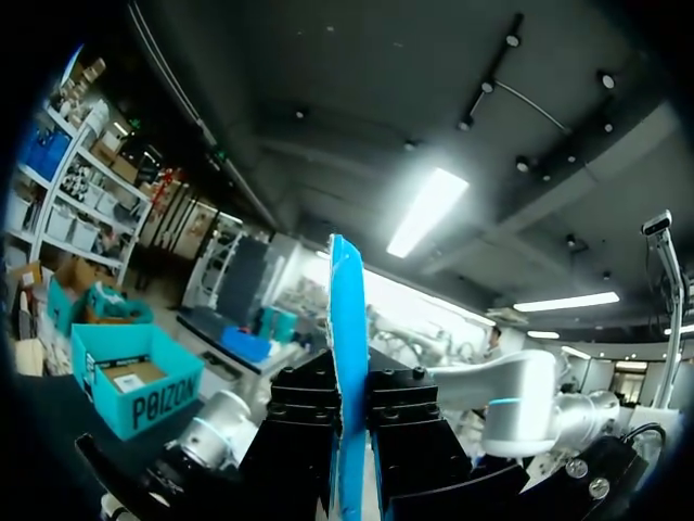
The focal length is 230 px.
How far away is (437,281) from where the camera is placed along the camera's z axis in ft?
14.587

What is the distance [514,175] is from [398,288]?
325.8 cm

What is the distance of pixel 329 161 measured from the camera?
2.698m

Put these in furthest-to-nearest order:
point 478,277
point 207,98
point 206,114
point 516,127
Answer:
point 478,277 > point 206,114 > point 207,98 > point 516,127

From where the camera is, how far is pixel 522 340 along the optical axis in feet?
14.608

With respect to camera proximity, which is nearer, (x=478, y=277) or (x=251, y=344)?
(x=251, y=344)

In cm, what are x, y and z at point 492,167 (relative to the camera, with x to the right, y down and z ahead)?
(132.1, -94.2, 174.3)

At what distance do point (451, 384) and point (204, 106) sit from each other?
123.23 inches

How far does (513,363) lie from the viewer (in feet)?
0.881

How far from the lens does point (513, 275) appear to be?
10.117 feet

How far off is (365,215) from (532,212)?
2.581 m

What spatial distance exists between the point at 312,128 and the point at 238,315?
86.44 inches

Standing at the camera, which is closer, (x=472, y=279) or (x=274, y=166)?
(x=274, y=166)

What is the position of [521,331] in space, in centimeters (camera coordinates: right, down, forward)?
(423.5, 164.2, 451.5)

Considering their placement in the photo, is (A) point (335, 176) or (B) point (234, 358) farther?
(A) point (335, 176)

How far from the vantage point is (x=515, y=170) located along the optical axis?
160.3 cm

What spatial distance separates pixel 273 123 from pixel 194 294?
2.888 m

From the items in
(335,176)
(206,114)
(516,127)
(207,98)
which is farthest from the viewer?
(335,176)

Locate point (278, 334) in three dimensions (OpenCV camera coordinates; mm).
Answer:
(-730, 656, 2062)

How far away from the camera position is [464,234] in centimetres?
273.7

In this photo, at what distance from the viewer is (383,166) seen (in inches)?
98.65

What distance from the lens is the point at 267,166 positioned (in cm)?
321.6

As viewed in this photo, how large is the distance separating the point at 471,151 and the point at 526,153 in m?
0.542
